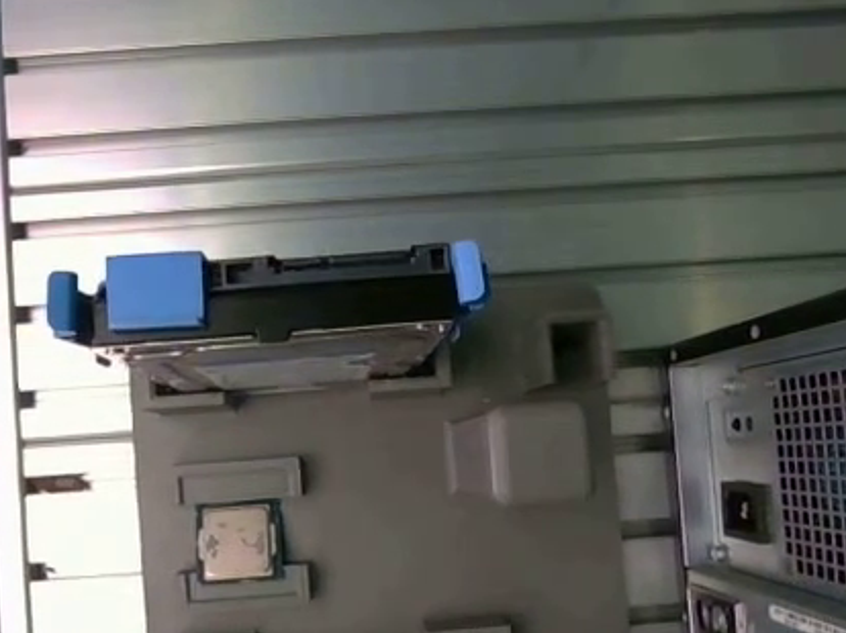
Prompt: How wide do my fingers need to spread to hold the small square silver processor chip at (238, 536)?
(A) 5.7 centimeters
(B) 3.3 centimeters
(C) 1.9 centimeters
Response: B

